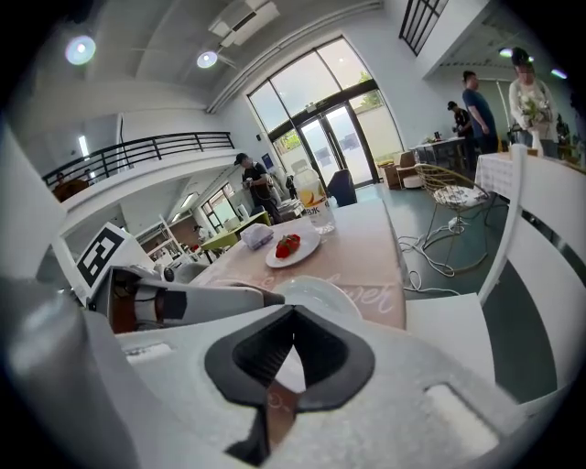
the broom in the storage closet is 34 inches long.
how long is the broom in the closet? the broom in the closet is 34 inches long.
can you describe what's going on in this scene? a gripper is pointed at a table with a pinkish cover, which holds plates, some red food and a clear bottle. around it is a bright, high-ceilinged room with tall glass doors, a railed upper level and white chairs. a few people are standing in the background.
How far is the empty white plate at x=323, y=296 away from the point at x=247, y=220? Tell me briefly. They're about 1.64 m apart.
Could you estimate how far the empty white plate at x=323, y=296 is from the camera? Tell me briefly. Around 0.18 m.
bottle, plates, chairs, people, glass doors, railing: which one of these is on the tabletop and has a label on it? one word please bottle
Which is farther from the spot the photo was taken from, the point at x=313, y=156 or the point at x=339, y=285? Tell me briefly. Looks like the point at x=313, y=156.
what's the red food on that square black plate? the plate with the red food is actually round and white, and the food looks like strawberries or something similar.
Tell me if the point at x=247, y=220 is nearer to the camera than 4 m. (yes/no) Yes
